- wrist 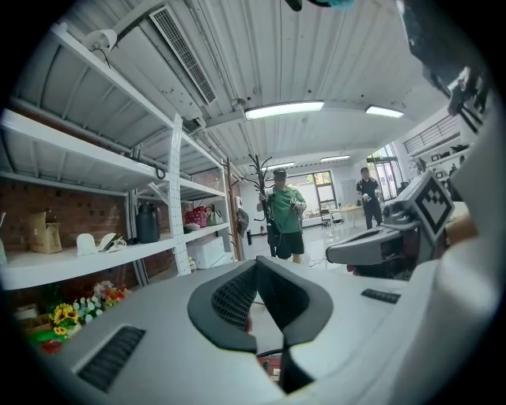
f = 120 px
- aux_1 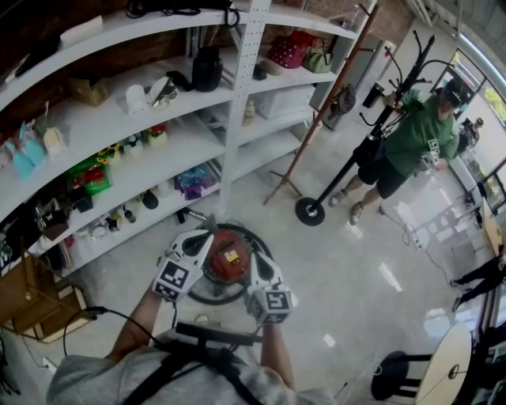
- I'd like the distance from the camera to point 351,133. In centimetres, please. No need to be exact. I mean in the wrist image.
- 268 cm.
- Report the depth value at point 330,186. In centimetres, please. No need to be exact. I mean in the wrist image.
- 488 cm.
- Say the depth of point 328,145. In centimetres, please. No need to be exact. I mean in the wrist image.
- 340 cm.
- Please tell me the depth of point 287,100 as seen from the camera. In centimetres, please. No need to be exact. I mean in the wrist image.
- 163 cm.
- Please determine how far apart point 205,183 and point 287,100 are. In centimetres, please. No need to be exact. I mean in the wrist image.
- 222 cm.
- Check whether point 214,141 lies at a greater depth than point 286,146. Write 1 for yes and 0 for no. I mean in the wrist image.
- 0
